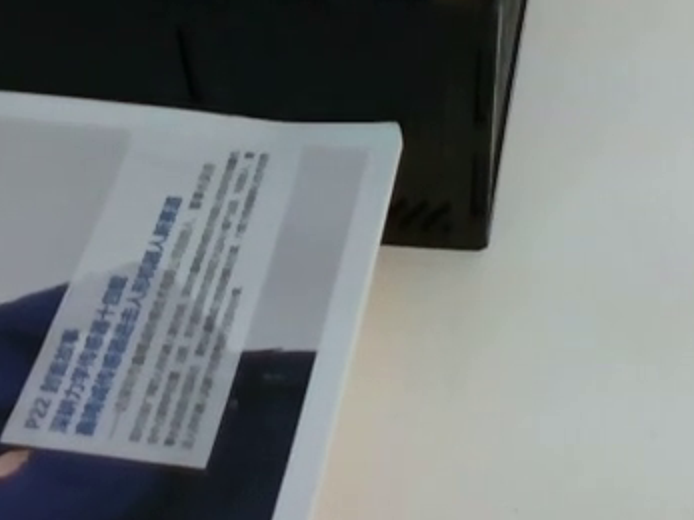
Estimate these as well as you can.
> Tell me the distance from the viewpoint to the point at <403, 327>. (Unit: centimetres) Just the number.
36.2
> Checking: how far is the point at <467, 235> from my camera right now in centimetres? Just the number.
37.7
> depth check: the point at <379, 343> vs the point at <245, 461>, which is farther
point at <379, 343>
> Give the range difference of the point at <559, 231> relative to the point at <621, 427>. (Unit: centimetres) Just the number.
5.3
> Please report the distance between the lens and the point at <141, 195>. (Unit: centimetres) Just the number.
33.7
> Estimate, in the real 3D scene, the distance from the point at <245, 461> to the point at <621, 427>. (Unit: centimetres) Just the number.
11.4
